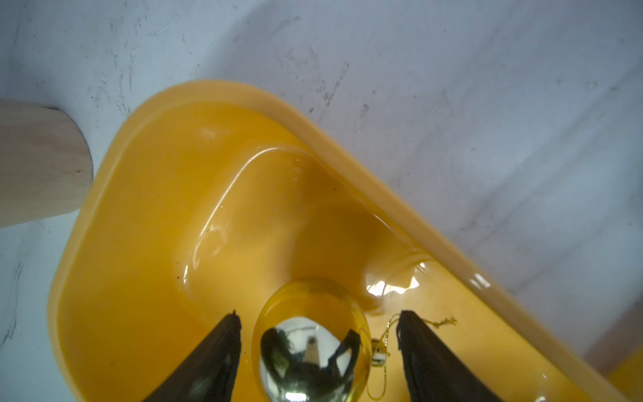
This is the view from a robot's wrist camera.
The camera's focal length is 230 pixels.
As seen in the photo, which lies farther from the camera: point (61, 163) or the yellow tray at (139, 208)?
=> point (61, 163)
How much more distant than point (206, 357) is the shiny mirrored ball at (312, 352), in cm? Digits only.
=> 3.0
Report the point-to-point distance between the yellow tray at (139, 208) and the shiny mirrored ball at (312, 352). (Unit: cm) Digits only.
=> 9.8
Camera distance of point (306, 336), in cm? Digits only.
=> 10.3
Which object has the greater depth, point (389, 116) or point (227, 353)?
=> point (389, 116)
